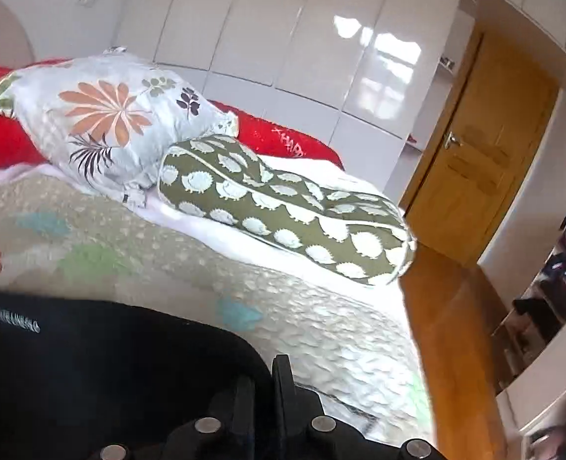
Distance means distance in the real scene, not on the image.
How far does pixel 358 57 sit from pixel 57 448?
2.02 m

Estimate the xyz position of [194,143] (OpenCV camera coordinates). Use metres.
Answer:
(-0.134, -0.138, 0.449)

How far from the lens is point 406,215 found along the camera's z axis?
253.5cm

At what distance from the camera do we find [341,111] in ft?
5.81

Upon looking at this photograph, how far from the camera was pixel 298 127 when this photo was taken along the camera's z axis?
72.74 inches

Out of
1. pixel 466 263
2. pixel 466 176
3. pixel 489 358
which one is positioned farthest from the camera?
pixel 466 263

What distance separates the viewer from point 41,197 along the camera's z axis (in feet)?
1.17

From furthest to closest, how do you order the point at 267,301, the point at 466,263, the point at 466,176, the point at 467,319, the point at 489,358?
the point at 466,263 → the point at 466,176 → the point at 467,319 → the point at 489,358 → the point at 267,301

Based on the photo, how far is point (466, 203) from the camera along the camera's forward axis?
2385mm

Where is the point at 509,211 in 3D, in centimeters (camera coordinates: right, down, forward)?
(213.5, -28.6, 231.4)

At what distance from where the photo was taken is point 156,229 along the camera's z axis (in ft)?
1.29

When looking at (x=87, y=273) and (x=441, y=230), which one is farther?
(x=441, y=230)

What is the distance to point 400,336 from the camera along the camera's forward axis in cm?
37.0

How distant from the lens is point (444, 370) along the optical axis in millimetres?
1229

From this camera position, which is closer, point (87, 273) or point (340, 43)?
point (87, 273)

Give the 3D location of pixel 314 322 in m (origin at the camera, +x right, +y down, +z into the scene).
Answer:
(0.036, 0.103, 0.332)

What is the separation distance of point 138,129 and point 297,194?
0.32 meters

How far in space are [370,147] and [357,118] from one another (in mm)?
201

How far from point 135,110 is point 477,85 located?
101.88 inches

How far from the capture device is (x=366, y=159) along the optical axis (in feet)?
6.13

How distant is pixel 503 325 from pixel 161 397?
2.22m

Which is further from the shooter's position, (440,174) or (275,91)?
(440,174)

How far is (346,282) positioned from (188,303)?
23.4cm
